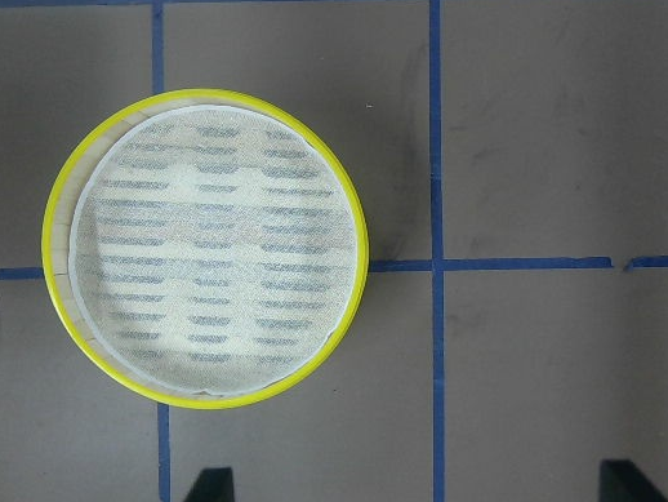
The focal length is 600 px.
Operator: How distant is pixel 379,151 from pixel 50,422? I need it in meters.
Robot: ~0.380 m
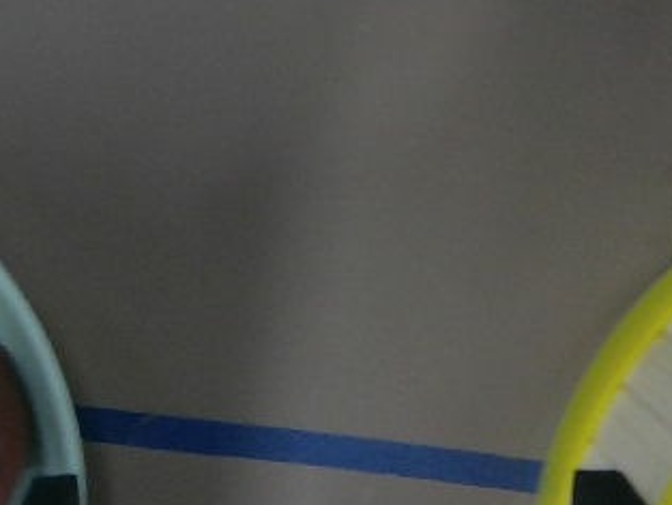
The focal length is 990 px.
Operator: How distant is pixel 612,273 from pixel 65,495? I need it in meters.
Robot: ~0.178 m
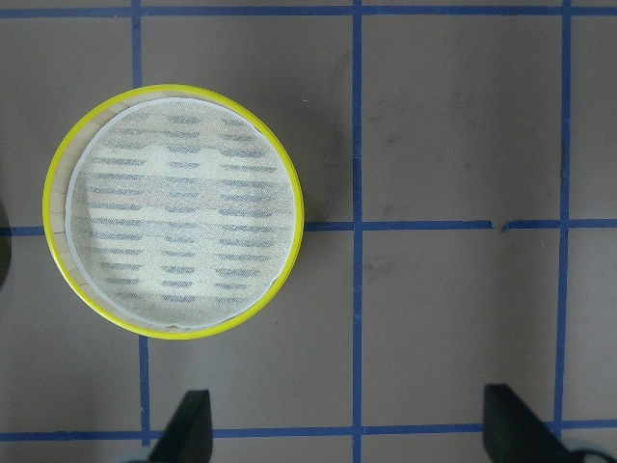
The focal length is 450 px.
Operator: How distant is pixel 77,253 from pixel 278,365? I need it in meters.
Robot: ~0.246 m
